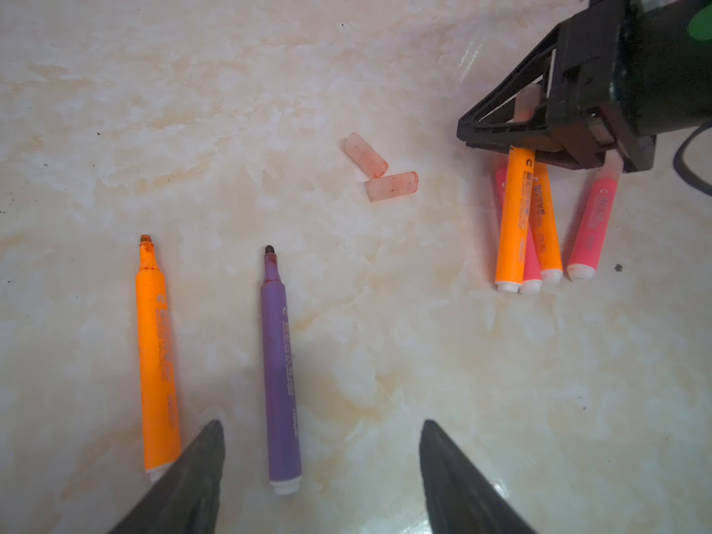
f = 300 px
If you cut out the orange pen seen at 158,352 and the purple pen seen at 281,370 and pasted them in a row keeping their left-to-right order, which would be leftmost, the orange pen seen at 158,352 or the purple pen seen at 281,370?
The orange pen.

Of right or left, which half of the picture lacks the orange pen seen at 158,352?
Right.

